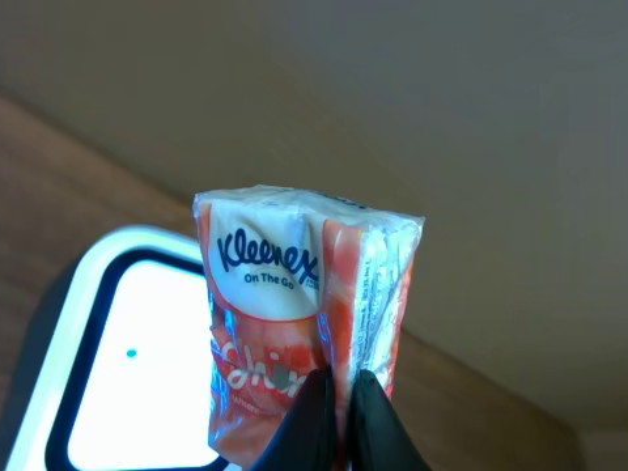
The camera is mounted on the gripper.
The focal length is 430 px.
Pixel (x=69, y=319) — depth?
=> The camera is 14.6 cm from pixel (x=69, y=319).
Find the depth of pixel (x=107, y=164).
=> I'd say 27.0 cm.
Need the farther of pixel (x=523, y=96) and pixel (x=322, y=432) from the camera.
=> Pixel (x=523, y=96) lies farther out.
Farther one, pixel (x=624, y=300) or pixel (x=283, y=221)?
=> Pixel (x=624, y=300) sits farther back.
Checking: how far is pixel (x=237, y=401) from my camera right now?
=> It's roughly 10.6 cm from the lens.
